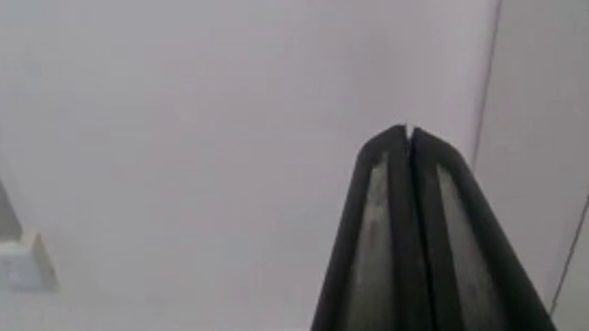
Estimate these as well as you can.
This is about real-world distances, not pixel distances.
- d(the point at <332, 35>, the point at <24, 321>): 64.8 centimeters.
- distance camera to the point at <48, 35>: 72.7 centimeters.
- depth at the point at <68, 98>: 77.8 centimeters.
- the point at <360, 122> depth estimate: 78.7 centimeters.
